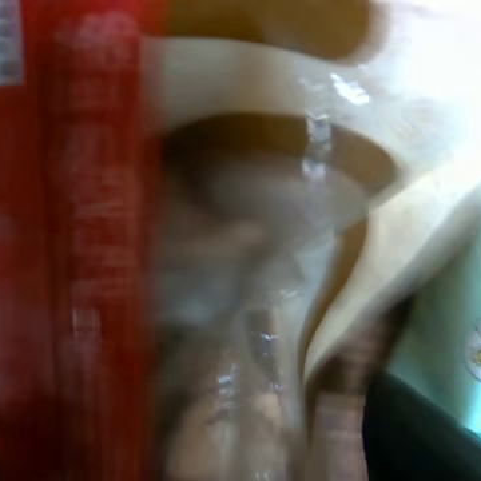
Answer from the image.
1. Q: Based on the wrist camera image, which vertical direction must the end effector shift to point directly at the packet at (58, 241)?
Up.
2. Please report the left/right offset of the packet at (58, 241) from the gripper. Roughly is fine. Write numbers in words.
Left: two centimetres.
